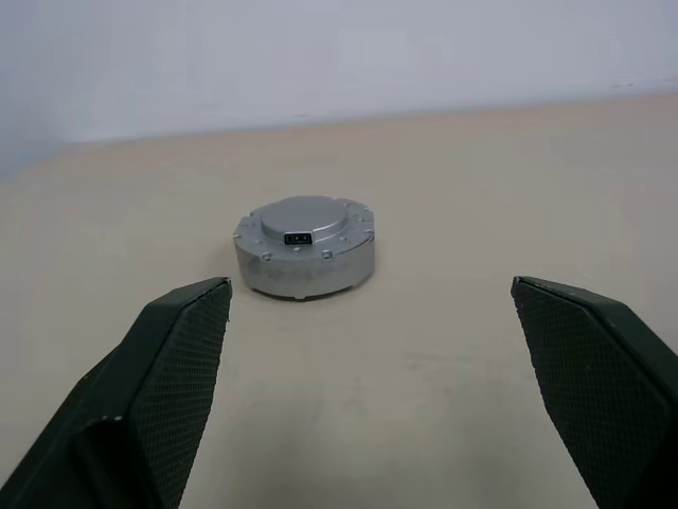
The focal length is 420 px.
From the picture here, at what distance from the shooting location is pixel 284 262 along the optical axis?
8.90 inches

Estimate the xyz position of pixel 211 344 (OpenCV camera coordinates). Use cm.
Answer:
(-2.6, 1.8, 8.6)

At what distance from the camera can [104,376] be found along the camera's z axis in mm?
61

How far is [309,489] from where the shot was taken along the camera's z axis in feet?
0.431

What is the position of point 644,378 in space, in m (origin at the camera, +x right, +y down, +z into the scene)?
(0.045, 0.018, 0.060)

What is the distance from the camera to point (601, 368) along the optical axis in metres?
0.069

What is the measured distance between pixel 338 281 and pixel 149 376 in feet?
0.578

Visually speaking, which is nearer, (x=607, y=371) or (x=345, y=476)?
(x=607, y=371)

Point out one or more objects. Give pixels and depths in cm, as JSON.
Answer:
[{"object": "lid", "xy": [304, 217], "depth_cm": 24.5}]

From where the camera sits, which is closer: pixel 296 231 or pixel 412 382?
pixel 412 382

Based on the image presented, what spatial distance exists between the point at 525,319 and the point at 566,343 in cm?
1.7

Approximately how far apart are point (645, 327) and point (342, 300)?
0.170m

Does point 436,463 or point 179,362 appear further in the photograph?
point 436,463

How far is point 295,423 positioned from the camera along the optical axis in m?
0.160

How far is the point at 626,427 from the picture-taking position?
0.208ft

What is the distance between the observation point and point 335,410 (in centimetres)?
16.5

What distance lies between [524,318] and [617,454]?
0.036 metres

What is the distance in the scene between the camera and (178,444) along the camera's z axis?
0.069 m
